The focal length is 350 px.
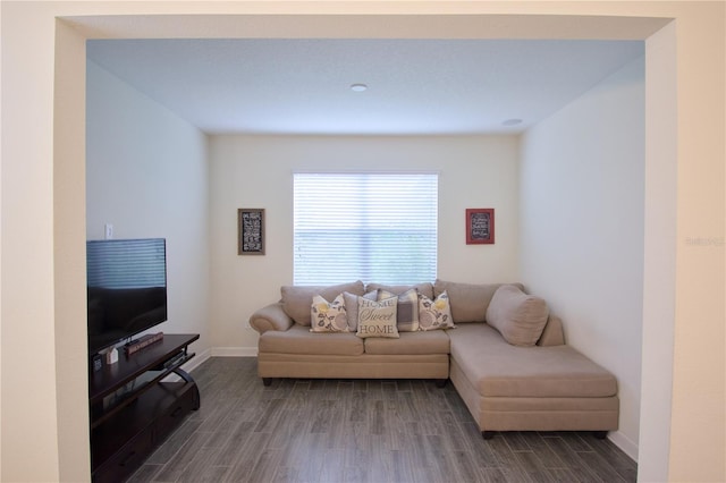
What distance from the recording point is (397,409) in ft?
9.81

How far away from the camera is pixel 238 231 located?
4297 mm

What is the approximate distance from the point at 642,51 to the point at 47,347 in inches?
133

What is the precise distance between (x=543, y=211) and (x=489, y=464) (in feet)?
8.00

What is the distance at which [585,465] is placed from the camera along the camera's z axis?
225 centimetres

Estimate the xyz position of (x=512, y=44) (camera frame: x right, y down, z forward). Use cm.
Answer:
(90, -118, 212)

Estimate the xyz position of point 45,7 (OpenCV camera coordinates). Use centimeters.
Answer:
(-110, -81, 123)

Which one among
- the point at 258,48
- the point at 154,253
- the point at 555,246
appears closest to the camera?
the point at 258,48

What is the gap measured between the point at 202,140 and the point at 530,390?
13.5 ft

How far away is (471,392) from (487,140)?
294 cm

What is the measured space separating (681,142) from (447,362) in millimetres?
2663

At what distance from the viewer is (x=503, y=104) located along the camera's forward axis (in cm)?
316

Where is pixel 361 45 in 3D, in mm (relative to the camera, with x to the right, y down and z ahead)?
(-10, -1185, 2141)

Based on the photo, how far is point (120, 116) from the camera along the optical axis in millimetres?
2713

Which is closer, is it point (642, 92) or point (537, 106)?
point (642, 92)

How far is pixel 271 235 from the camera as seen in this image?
431cm

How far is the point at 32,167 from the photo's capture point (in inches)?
47.3

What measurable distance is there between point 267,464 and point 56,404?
1.42 meters

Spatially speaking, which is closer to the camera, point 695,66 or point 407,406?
point 695,66

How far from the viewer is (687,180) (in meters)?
1.22

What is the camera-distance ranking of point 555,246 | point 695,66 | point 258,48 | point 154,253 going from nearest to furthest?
1. point 695,66
2. point 258,48
3. point 154,253
4. point 555,246

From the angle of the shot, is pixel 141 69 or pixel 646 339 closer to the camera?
pixel 646 339

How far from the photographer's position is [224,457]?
2.33 metres
